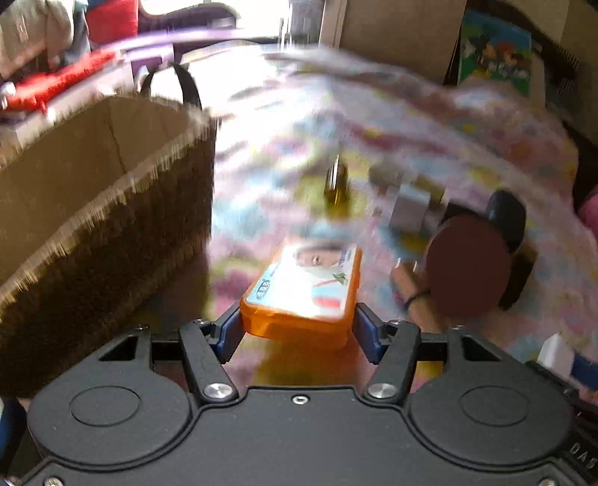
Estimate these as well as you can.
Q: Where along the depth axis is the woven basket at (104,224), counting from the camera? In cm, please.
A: approx. 9.6cm
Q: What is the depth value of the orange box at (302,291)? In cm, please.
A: approx. 13.1cm
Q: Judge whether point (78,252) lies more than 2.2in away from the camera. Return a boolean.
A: true
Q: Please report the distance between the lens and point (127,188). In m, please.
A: approx. 0.103m
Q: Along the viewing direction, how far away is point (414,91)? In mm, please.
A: approx. 483mm
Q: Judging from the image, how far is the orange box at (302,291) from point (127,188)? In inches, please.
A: approx. 3.7in
